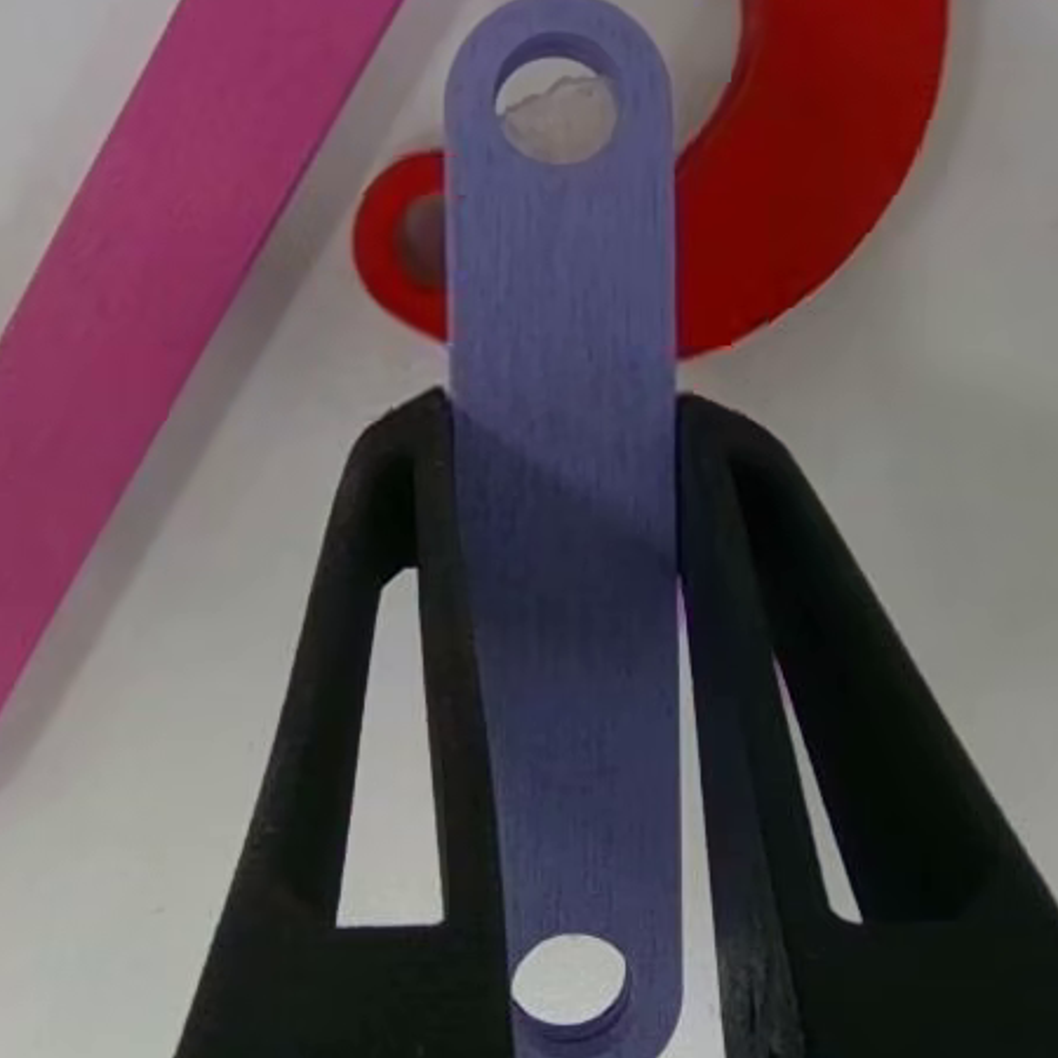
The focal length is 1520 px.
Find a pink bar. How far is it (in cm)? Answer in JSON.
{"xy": [163, 259], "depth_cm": 15.1}
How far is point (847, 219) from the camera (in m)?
0.151
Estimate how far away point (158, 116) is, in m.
0.148
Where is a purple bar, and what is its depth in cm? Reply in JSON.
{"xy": [565, 469], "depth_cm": 12.4}
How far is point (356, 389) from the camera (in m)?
0.160
